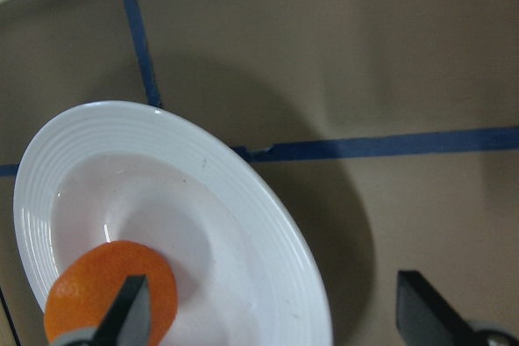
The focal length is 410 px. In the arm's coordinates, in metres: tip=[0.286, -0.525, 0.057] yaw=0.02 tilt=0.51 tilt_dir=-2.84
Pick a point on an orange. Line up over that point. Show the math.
Orange: at (81, 297)
Going straight down, the gripper lands at: (300, 247)
Offset right in the picture ≈ -0.113 m
Offset up in the picture ≈ -0.042 m
Picture right, in the arm's axes = (cos(yaw), sin(yaw)) = (cos(0.02), sin(0.02)) = (1.000, 0.020)
Picture up, in the arm's axes = (-sin(yaw), cos(yaw)) = (-0.020, 1.000)
Move = offset right * picture right + offset up * picture up = -0.113 * (1.000, 0.020) + (-0.042) * (-0.020, 1.000) = (-0.112, -0.044) m
New position = tip + move = (0.286, -0.525) + (-0.112, -0.044) = (0.174, -0.569) m
Length of the move = sqrt((-0.112)^2 + (-0.044)^2) = 0.120 m
Lined up to begin with (within 0.02 m)? 0.120 >= 0.02, so no
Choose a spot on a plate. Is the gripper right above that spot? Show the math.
Plate: at (112, 170)
Going straight down, the gripper lands at: (300, 247)
Offset right in the picture ≈ -0.122 m
Offset up in the picture ≈ 0.018 m
Picture right, in the arm's axes = (cos(yaw), sin(yaw)) = (cos(0.02), sin(0.02)) = (1.000, 0.020)
Picture up, in the arm's axes = (-sin(yaw), cos(yaw)) = (-0.020, 1.000)
Move = offset right * picture right + offset up * picture up = -0.122 * (1.000, 0.020) + 0.018 * (-0.020, 1.000) = (-0.122, 0.016) m
New position = tip + move = (0.286, -0.525) + (-0.122, 0.016) = (0.164, -0.509) m
Length of the move = sqrt((-0.122)^2 + 0.016^2) = 0.123 m
Lined up (within 0.02 m)? 0.123 >= 0.02, so no
